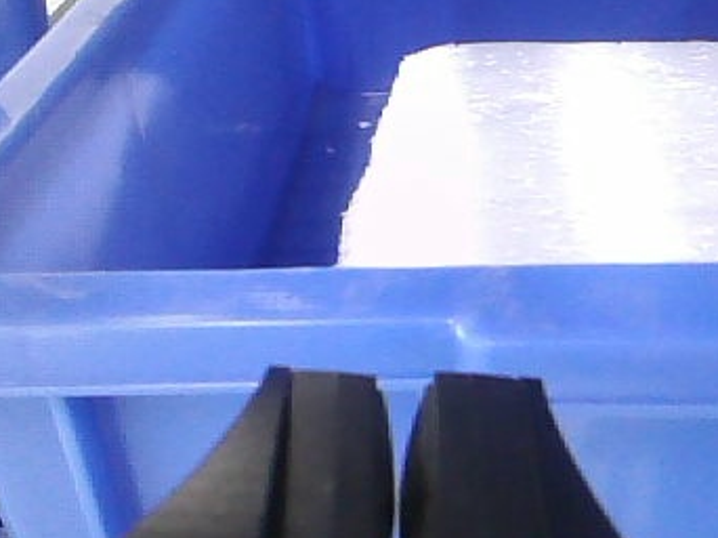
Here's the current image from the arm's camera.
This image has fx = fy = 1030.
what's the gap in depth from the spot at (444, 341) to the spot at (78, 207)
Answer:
10.4 centimetres
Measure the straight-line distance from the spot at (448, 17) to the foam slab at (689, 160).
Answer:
25.7 centimetres
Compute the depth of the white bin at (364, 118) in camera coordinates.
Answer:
I can't answer that: there isn't a white bin in the photo.
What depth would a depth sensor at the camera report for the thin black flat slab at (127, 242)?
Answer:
I can't see the thin black flat slab here.
